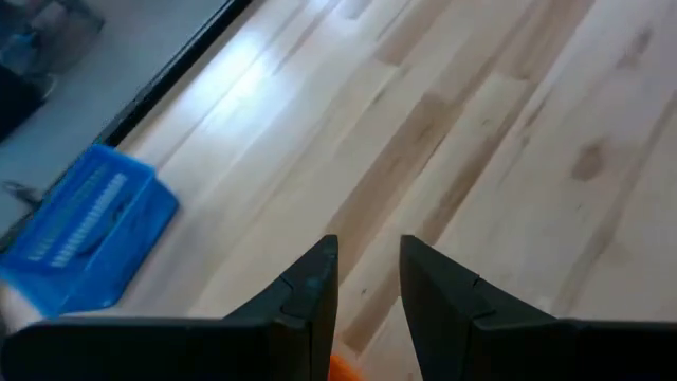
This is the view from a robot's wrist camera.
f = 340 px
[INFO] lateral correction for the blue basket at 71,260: left
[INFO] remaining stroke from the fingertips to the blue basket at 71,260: 22.8 cm
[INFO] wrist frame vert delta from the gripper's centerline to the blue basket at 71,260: down 14.2 cm
